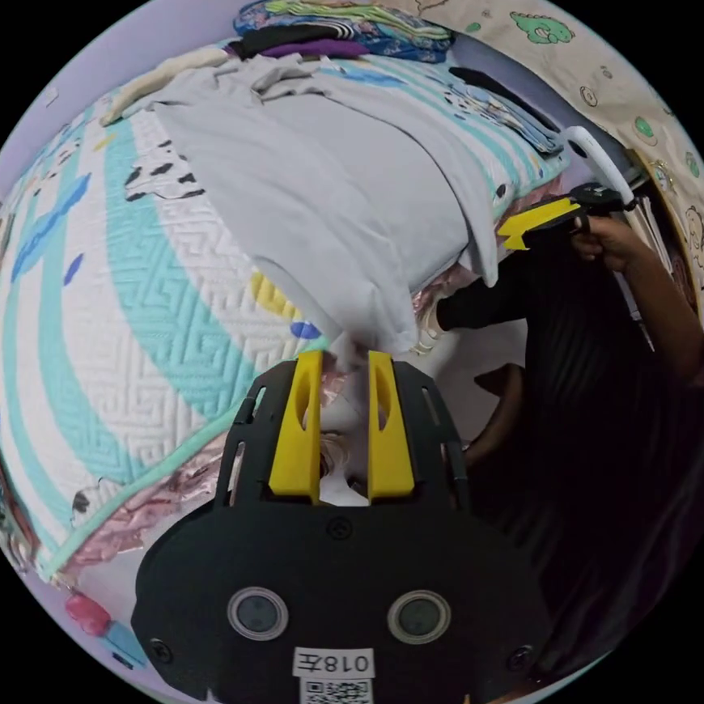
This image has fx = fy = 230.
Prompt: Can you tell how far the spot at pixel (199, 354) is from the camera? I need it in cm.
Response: 16.2

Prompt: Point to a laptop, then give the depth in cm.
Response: no laptop in this image

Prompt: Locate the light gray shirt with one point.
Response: (320, 192)

